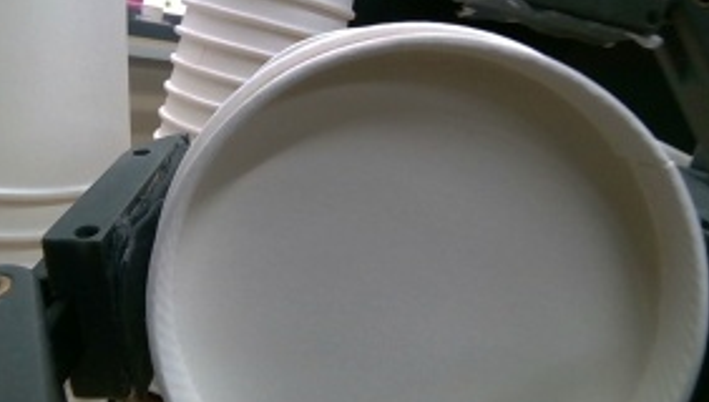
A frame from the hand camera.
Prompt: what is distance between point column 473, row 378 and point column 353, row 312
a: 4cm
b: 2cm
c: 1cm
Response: b

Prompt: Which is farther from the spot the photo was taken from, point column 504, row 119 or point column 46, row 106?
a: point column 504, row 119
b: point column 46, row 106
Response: b

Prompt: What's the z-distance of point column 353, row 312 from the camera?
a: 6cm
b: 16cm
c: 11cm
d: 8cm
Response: d

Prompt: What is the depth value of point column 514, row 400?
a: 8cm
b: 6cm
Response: a

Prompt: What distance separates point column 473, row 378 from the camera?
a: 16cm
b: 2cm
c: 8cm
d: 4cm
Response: c

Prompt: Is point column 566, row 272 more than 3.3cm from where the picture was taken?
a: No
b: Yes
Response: b

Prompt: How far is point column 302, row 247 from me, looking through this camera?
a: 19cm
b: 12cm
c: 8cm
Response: c

